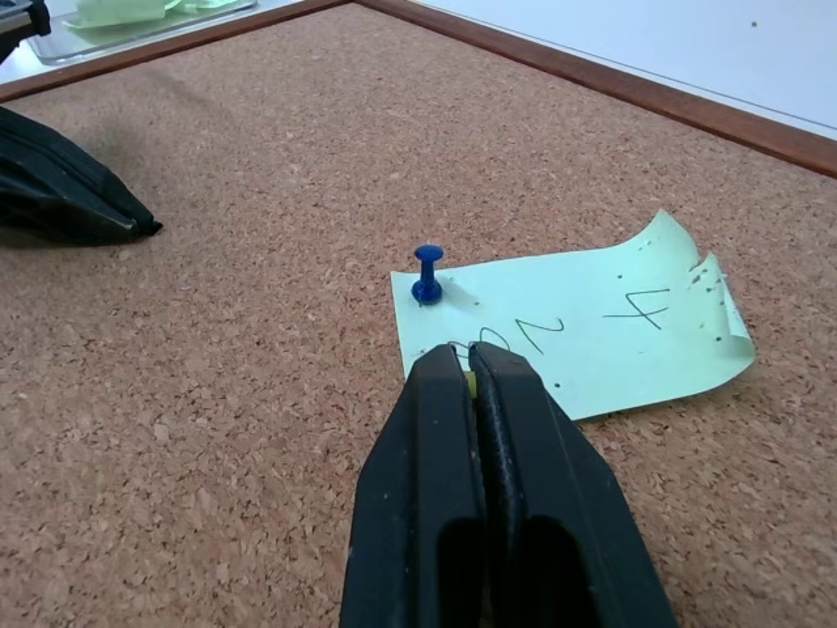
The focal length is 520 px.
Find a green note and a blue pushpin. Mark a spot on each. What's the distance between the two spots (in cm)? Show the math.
Green note: pixel (576, 334), depth ≈ 11.7 cm
Blue pushpin: pixel (427, 272), depth ≈ 12.4 cm
Gap across the image ≈ 3.7 cm
Depth gap = 12.4 - 11.7 = 0.7 cm
Straight-line distance = √(gap across the image² + depth gap²) = √(3.7² + 0.7²) = 3.8 cm
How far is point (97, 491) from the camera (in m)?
0.098
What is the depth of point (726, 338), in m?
0.110
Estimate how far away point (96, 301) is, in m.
0.137
